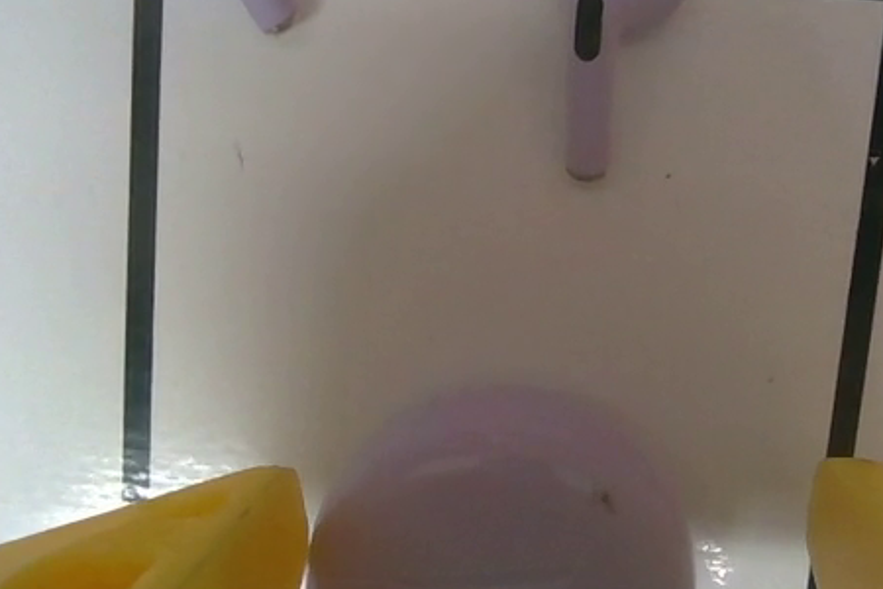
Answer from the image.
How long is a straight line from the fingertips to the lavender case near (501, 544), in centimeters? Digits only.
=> 0.8
